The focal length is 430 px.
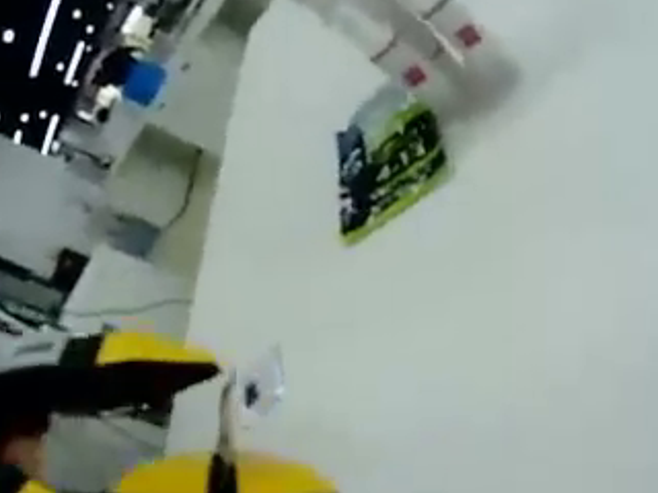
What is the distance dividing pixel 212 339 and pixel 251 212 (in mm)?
173

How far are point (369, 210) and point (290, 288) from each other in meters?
0.111

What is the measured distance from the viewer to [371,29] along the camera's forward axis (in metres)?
0.258

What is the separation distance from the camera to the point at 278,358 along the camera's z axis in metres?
0.370

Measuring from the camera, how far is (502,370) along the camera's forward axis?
0.678ft

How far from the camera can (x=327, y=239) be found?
1.275 feet

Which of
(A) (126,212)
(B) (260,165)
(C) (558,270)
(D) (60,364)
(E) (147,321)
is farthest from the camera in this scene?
(A) (126,212)

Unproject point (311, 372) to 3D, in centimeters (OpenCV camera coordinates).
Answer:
(-1.1, 9.8, 32.8)

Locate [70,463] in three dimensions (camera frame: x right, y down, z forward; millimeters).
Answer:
(-860, 773, 1165)

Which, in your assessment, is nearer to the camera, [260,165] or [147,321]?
[260,165]

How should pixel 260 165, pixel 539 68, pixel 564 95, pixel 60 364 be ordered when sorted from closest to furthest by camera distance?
pixel 60 364
pixel 564 95
pixel 539 68
pixel 260 165

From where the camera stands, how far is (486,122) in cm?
28.3

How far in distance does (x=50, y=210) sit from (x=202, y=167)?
68.45 inches

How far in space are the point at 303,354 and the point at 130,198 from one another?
139.20 inches

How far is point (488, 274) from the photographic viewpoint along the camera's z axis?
240mm

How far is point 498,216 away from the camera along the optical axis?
0.819 feet

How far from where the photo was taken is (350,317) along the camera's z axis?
1.053ft

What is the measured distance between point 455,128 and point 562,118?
0.302 feet

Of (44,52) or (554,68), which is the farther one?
(44,52)

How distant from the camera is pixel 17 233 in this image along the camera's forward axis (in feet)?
11.674

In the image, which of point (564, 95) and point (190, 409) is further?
point (190, 409)

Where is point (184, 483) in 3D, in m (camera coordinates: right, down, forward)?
(-0.029, 0.053, 0.080)

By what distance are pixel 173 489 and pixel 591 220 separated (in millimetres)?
219
